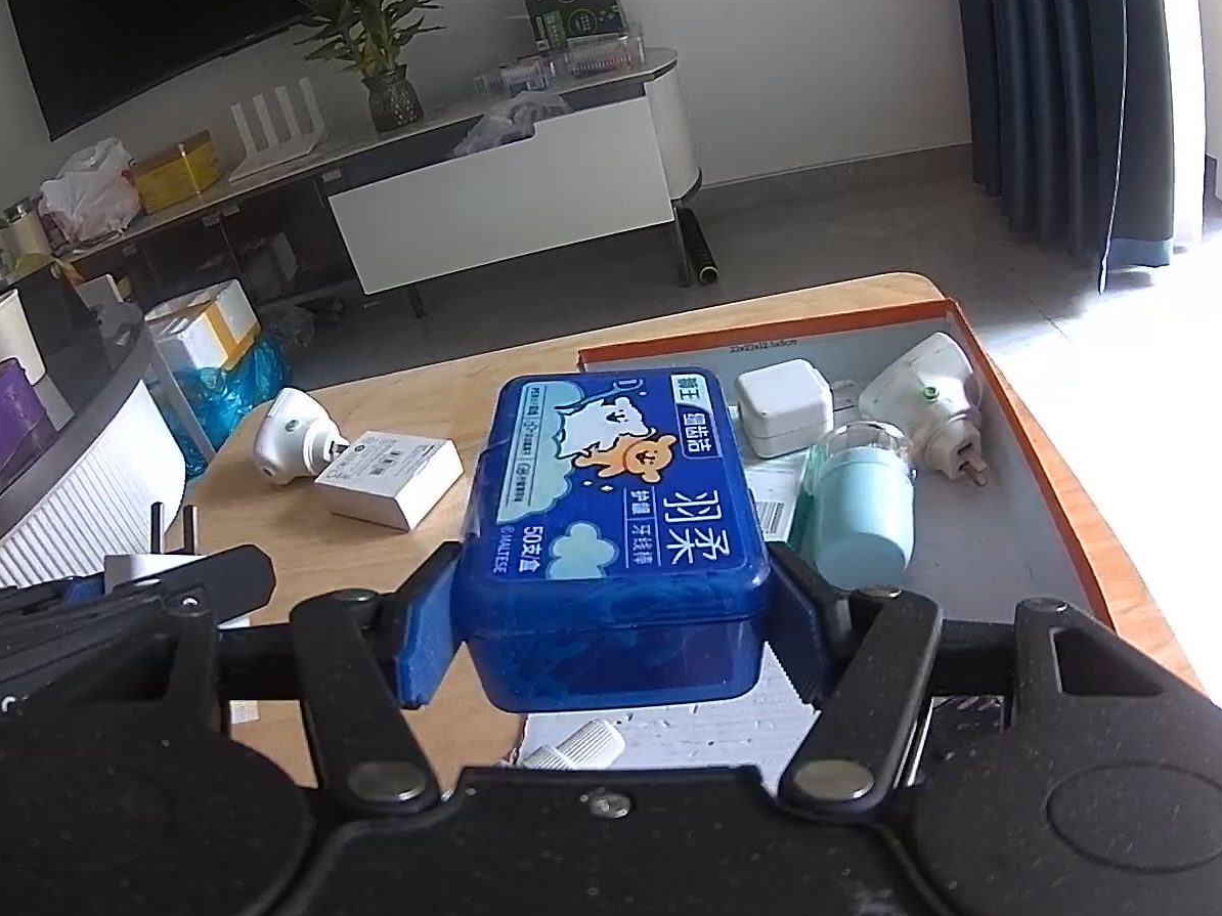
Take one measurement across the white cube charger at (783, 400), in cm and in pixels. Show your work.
Physical span ≈ 4.5 cm
Edge pixels: (773, 364), (797, 451)
Span in pixels = √((797 - 773)² + (451 - 364)²) = 90 px
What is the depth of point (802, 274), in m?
1.437
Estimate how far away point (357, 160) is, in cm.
137.0
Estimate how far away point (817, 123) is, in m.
1.654
